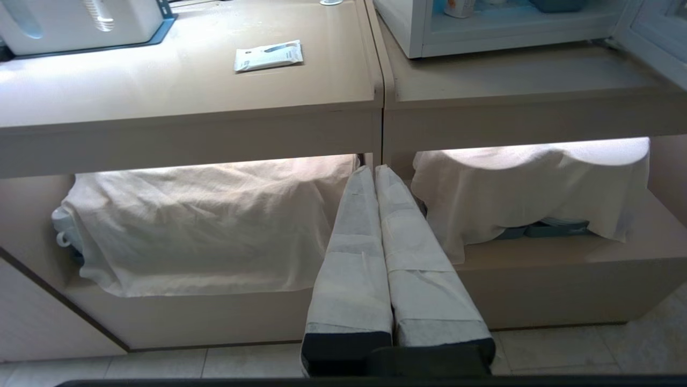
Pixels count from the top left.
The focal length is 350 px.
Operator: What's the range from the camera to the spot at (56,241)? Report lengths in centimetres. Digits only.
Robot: 87.9
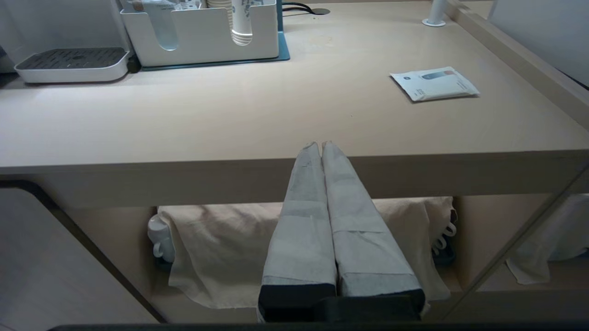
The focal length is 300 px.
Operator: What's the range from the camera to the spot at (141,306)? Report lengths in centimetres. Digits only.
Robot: 73.6
